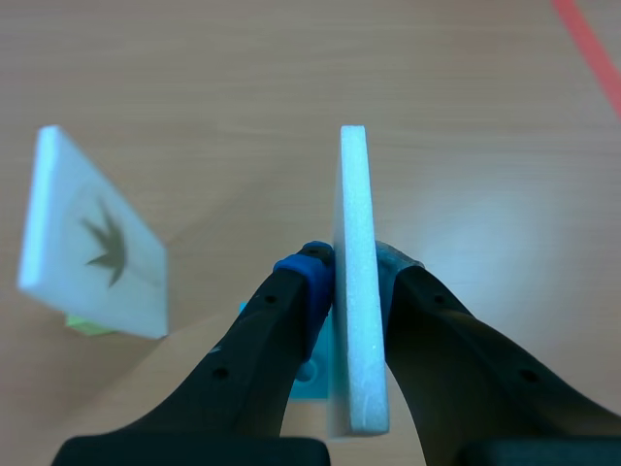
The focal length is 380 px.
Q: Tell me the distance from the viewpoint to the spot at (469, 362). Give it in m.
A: Roughly 0.070 metres from the viewpoint.
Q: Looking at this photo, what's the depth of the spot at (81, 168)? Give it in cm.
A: About 12.3 centimetres from the camera.
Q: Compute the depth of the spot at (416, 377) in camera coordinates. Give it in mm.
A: 90 millimetres or so.
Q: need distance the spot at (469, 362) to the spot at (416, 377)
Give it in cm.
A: Somewhere around 2.2 centimetres.
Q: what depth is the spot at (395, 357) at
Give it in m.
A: 0.100 metres from the camera.
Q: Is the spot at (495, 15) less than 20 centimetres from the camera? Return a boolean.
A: false
